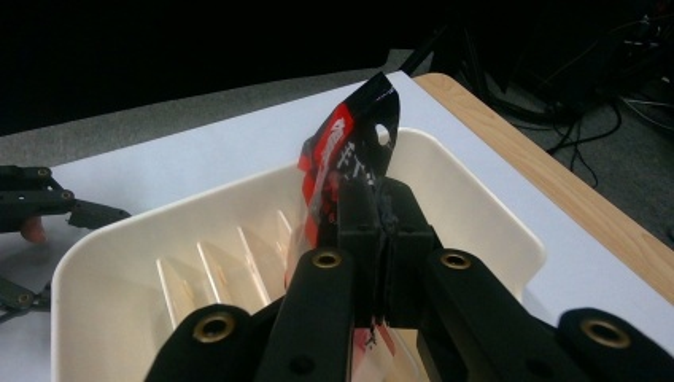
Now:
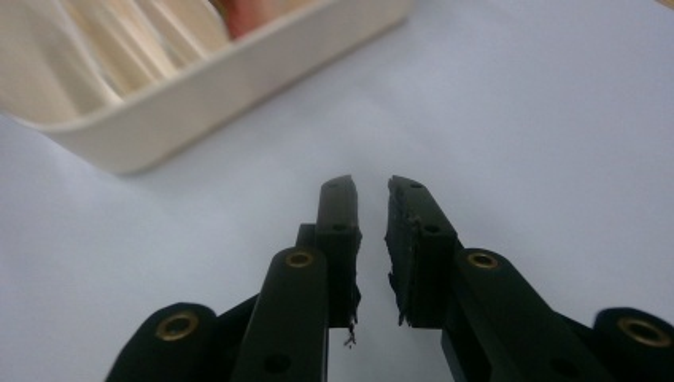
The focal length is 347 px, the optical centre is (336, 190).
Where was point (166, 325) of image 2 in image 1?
on the gripper
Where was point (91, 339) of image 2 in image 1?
out of view
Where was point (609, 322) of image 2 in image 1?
on the gripper
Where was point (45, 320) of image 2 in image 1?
out of view
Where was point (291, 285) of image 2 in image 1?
on the gripper
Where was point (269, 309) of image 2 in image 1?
on the gripper
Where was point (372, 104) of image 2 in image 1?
out of view
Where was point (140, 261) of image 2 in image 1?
out of view
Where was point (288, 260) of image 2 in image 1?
on the gripper
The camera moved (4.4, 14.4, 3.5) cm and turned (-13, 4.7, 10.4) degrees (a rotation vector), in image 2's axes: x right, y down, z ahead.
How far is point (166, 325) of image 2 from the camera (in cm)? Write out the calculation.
In image 1: it moves with the camera, so can't triangulate
Depth by eye ≈ 5.9 cm
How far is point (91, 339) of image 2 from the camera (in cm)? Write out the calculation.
In image 1: out of view, so can't triangulate
Depth by eye ≈ 14.2 cm
